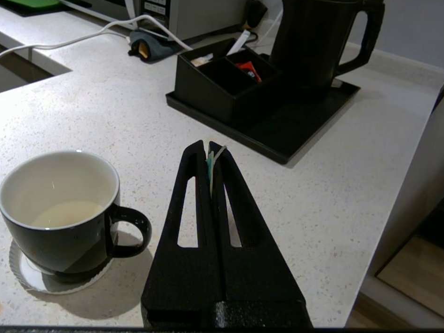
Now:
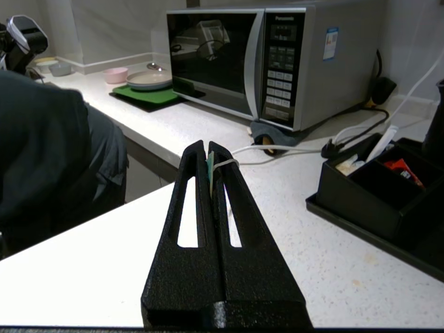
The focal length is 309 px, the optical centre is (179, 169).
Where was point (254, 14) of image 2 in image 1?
out of view
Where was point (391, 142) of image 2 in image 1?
[243, 46]
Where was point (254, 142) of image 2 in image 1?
[131, 50]
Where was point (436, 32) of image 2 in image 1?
out of view
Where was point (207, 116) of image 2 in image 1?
[89, 25]
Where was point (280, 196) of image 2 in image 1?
[145, 94]
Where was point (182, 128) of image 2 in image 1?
[59, 34]
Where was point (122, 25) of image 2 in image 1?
out of view
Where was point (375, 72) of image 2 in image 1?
out of view
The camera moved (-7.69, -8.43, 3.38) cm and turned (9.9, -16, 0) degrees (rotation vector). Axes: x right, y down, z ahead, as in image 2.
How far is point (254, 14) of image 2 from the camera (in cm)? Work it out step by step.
In image 1: out of view, so can't triangulate
Depth ≈ 64.3 cm
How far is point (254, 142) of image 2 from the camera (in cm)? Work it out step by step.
In image 1: (131, 50)
Lens distortion: small
Without the rotation = (131, 50) rotated by (-9.9, 16, 0) degrees = (218, 109)
Shift in x = 218 - 254 = -36 px
Pixels from centre = 218 - 179 = 39 px
Depth = (focal length * move right - pixels from centre * move ahead) / shift = (309 * (-7.69) - 39 * 3.38) / (-36) = (-2376.21 - 131.82) / (-36) = -2508.03 / (-36) = 69.7 cm
